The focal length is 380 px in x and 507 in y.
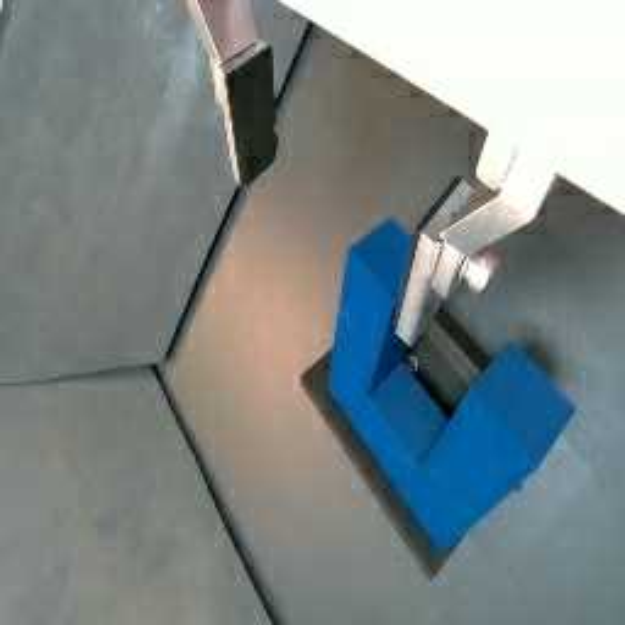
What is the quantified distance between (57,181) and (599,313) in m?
0.409

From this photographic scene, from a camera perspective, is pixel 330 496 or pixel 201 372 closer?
pixel 330 496

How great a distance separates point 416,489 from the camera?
208mm

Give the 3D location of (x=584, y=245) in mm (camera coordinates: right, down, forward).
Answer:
(150, -27, 202)

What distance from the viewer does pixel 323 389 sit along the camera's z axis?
0.256 meters

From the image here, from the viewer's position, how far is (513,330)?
0.724 ft

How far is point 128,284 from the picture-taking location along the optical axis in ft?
1.200

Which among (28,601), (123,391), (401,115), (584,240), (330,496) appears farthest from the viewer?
(123,391)

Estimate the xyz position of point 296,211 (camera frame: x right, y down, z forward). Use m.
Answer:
(-0.007, -0.062, 0.311)

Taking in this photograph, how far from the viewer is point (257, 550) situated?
328 millimetres

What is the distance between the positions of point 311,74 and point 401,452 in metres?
0.229

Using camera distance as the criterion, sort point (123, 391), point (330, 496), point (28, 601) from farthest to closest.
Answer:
point (123, 391) > point (28, 601) > point (330, 496)

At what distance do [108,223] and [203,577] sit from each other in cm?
25.0

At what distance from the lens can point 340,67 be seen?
0.951ft

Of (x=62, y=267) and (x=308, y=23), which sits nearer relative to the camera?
(x=308, y=23)

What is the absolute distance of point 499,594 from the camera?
22.2cm

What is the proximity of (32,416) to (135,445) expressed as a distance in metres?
0.115

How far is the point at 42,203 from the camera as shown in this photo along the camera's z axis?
34.1 centimetres

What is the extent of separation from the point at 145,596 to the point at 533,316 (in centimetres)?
33.2

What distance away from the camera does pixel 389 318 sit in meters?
0.172

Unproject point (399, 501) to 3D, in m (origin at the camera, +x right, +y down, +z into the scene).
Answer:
(0.055, 0.084, 0.225)

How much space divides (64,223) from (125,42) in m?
0.135

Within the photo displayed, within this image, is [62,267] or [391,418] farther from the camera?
[62,267]
